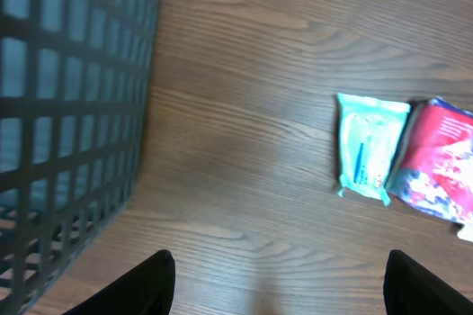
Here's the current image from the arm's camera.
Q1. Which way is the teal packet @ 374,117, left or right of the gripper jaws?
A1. Should be right.

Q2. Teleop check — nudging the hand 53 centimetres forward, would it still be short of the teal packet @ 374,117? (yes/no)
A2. No

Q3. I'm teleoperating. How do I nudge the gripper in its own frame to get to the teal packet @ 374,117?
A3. It's 12.0 centimetres right, 3.3 centimetres down and 26.9 centimetres forward.

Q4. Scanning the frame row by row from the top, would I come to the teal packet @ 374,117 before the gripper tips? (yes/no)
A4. Yes.

